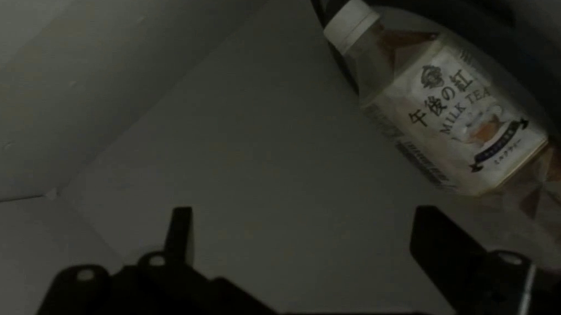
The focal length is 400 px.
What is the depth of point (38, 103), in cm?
26.2
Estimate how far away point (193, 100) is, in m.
0.46
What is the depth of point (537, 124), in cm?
23.1
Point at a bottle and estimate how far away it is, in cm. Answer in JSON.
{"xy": [465, 134], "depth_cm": 22.9}
